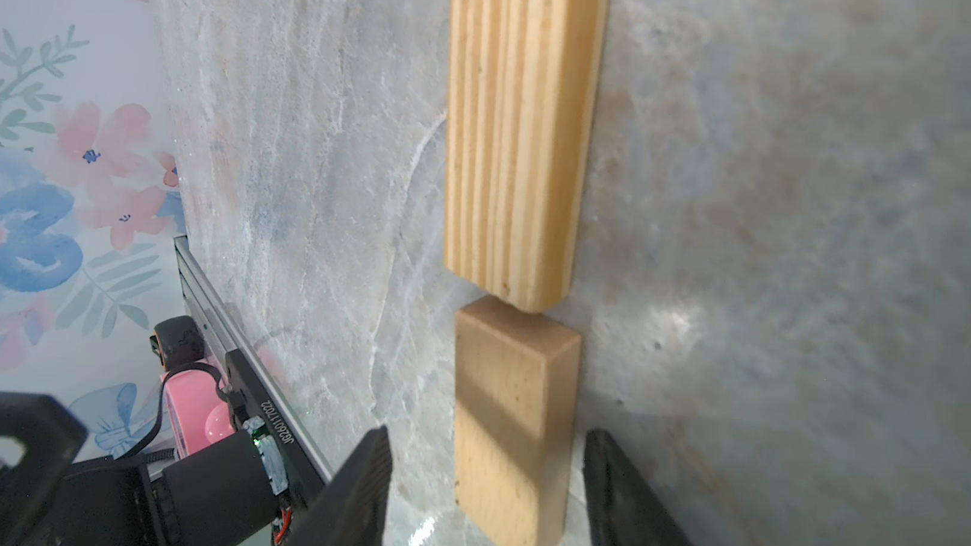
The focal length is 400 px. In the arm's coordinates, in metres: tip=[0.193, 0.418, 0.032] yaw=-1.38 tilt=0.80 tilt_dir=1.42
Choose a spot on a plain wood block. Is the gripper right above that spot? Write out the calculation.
Plain wood block: at (515, 438)
Spot straight below the gripper: (508, 444)
Gap right in the image ≈ 0.002 m
Gap up in the image ≈ 0.003 m
Image right, in the arm's axes = (cos(yaw), sin(yaw)) = (cos(-1.38), sin(-1.38)) = (0.190, -0.982)
Image up, in the arm's axes = (-sin(yaw), cos(yaw)) = (0.982, 0.190)
Move = gap right · image right + gap up · image up = 0.002 · (0.190, -0.982) + 0.003 · (0.982, 0.190) = (0.003, -0.001) m
Goal = tip + move = (0.193, 0.418) + (0.003, -0.001) = (0.196, 0.417) m
Length of the move = √(0.003² + (-0.001)²) = 0.003 m
Lined up (within 0.02 m)? 0.003 < 0.02, so yes
